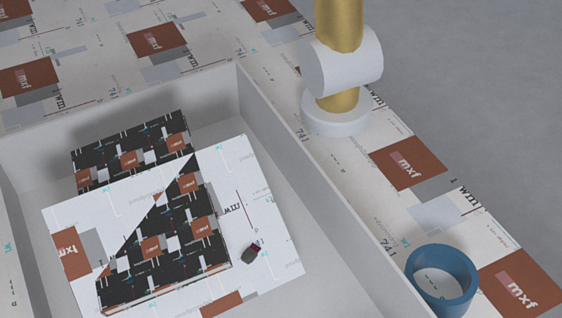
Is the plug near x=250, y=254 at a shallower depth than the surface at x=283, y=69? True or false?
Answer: True.
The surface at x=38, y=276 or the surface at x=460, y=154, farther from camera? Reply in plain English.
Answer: When the surface at x=38, y=276 and the surface at x=460, y=154 are compared by camera distance, the farther is the surface at x=460, y=154.
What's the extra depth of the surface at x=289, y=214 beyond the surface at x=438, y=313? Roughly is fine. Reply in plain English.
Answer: Taking the surface at x=438, y=313 as the reference, the surface at x=289, y=214 is farther away by 14 centimeters.
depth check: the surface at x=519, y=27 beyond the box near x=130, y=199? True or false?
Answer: True.
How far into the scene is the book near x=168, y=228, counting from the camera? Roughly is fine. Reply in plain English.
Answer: From the lens, the book near x=168, y=228 is about 70 centimeters away.
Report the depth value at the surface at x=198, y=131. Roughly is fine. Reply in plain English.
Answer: From the look of it, the surface at x=198, y=131 is 100 centimeters from the camera.
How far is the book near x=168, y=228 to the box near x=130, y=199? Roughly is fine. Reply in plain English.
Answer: The direct distance between the book near x=168, y=228 and the box near x=130, y=199 works out to 6 centimeters.
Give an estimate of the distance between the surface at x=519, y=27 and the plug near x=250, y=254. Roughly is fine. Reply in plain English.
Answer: A string stretched from the surface at x=519, y=27 to the plug near x=250, y=254 would measure 196 centimeters.
